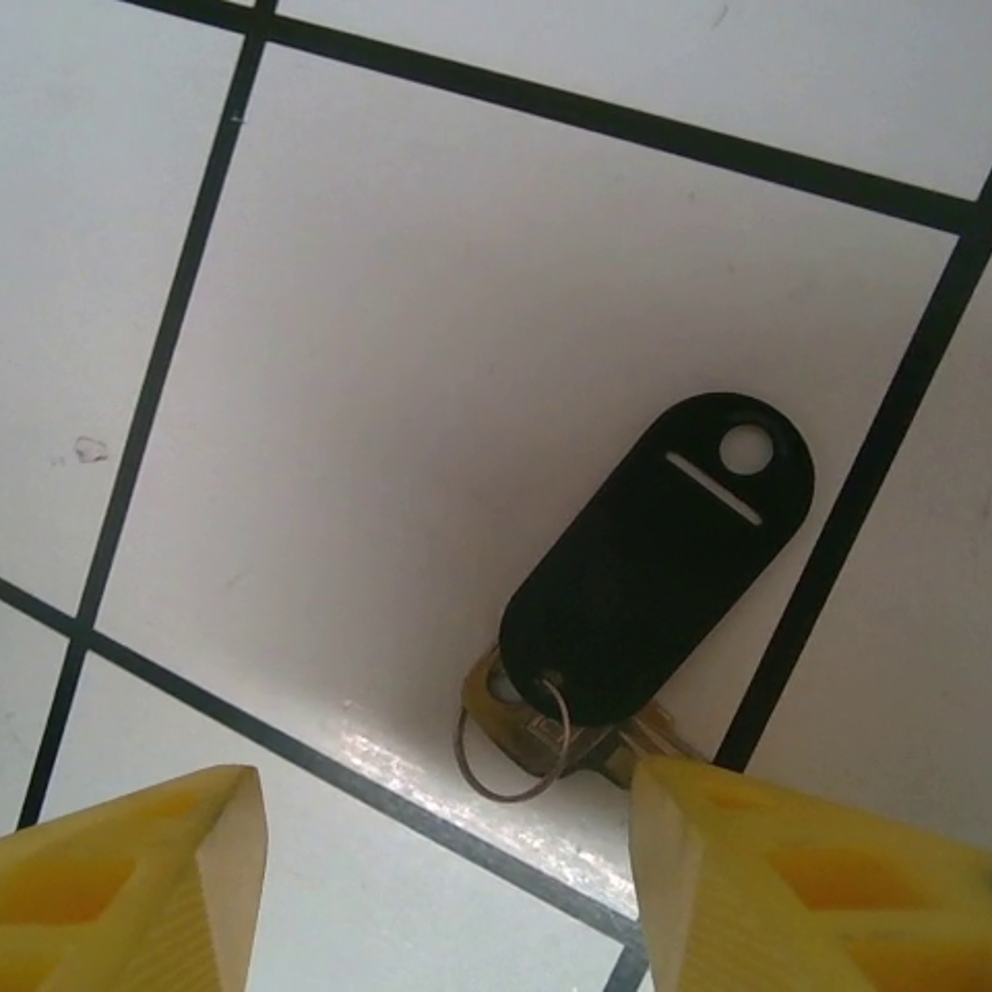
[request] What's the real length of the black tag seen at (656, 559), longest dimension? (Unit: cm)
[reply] 4.9 centimeters, roughly.
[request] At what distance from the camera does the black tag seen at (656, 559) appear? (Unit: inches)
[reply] That's 4.1 inches.
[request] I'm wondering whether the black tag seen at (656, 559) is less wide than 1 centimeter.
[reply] No.
